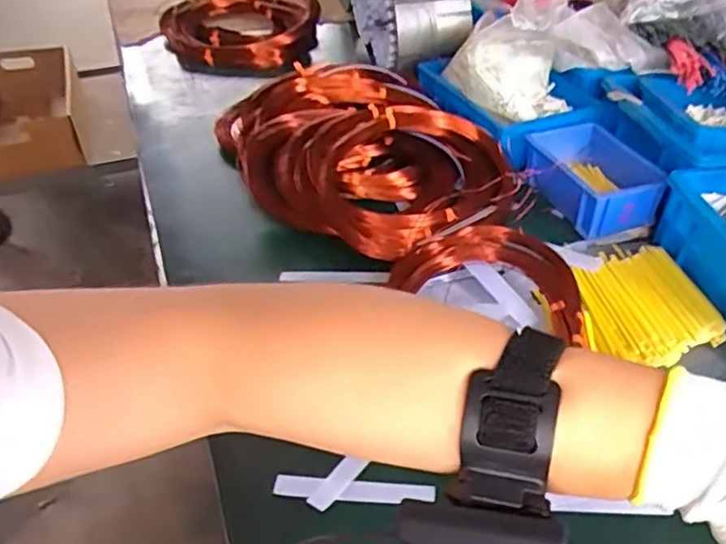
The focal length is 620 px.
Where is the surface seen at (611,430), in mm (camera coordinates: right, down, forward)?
(93, 59, 220)

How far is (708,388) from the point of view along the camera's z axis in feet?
0.718

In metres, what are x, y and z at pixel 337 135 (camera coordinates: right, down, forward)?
(-0.023, -0.138, 0.651)

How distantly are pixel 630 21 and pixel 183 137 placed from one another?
59.3cm

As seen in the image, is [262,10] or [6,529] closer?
[262,10]

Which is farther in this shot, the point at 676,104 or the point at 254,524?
the point at 676,104

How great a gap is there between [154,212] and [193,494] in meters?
0.876

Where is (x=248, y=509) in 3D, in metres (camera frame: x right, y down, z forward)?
(-0.076, 0.161, 0.422)

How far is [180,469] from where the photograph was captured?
1.354 meters

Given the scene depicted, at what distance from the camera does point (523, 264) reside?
56.0 centimetres

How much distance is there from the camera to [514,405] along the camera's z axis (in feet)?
0.747

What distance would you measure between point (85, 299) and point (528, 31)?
0.620m

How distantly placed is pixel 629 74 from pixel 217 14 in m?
0.675

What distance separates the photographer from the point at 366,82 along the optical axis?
0.760 m

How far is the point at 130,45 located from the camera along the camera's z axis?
3.530 ft

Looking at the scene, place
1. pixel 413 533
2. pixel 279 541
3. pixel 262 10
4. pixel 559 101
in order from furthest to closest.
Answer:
pixel 262 10, pixel 559 101, pixel 279 541, pixel 413 533

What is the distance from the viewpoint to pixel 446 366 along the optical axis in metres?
0.247

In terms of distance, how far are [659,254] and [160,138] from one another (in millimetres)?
634

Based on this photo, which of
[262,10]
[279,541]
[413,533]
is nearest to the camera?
[413,533]

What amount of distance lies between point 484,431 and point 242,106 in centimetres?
67.6

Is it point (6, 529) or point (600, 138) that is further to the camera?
point (6, 529)

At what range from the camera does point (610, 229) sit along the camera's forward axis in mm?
607

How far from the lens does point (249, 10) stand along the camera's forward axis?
1.080m
